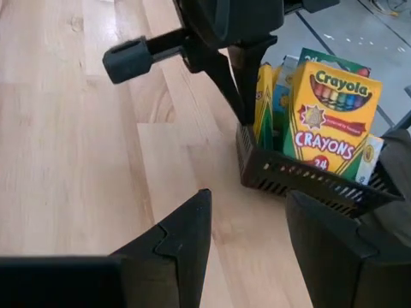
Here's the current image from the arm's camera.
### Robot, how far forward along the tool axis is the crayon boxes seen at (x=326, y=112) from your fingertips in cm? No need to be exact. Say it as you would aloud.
Fourteen centimetres

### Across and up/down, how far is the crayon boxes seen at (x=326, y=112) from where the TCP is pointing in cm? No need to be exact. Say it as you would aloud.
Eight centimetres right and one centimetre up

